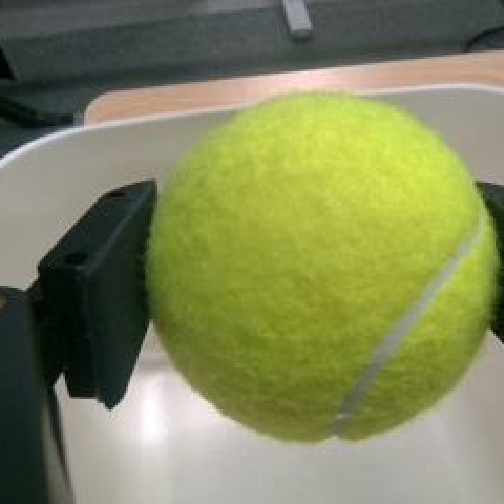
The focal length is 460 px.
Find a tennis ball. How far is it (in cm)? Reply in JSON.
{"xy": [322, 267], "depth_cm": 5.4}
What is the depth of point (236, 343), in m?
0.059
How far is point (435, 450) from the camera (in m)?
0.216
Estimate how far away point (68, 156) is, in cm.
13.4
